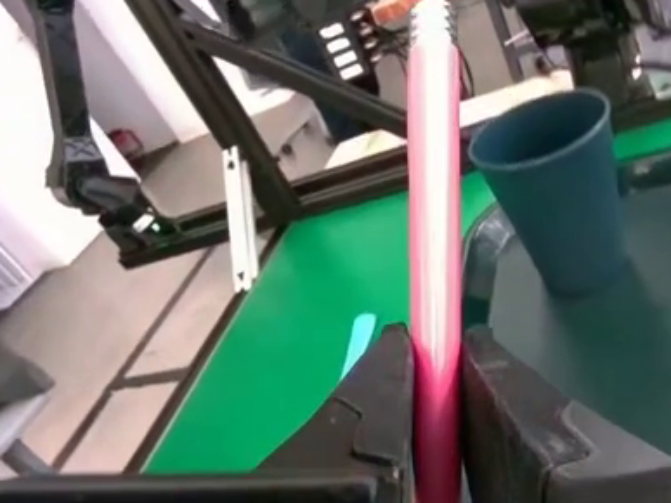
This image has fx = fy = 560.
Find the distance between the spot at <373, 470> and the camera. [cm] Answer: Around 5.7 centimeters
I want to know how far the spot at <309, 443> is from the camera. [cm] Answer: Around 6.4 centimeters
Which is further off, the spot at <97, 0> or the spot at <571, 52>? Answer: The spot at <97, 0>
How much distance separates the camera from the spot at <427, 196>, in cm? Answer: Around 9.2 centimeters
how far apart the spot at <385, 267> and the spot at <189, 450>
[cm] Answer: Around 21.1 centimeters
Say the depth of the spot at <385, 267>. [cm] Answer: Around 48.6 centimeters
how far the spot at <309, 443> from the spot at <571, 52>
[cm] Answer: Around 49.4 centimeters
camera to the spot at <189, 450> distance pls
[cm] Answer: Around 43.4 centimeters
